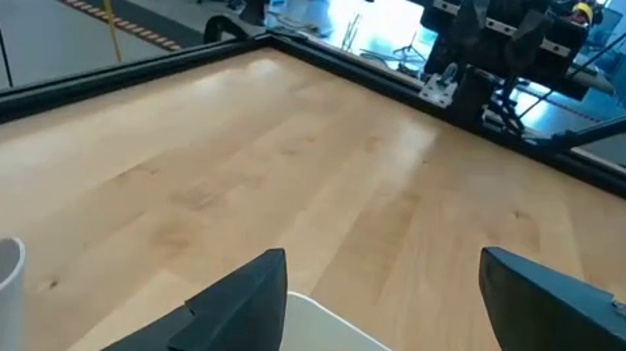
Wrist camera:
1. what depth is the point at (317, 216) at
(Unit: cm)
39.2 cm
